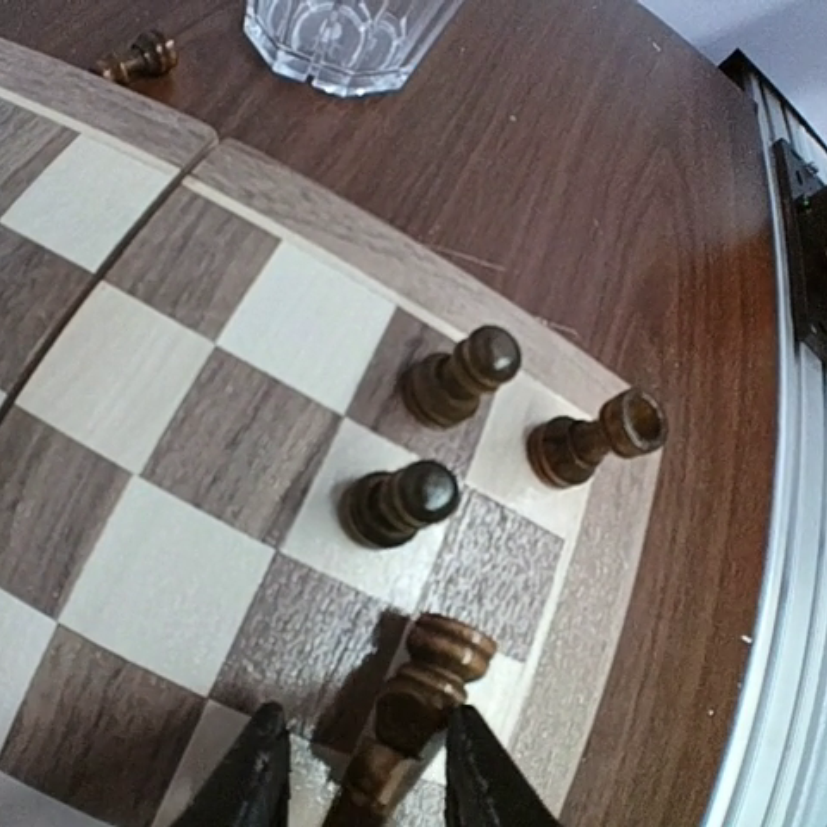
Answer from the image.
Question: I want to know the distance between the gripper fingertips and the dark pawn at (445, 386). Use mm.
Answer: 67 mm

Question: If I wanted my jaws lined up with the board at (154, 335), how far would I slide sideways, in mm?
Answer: left 43 mm

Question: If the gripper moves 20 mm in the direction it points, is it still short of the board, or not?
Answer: yes

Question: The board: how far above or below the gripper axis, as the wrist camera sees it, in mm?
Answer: up 59 mm

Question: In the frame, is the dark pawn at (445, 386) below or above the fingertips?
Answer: above

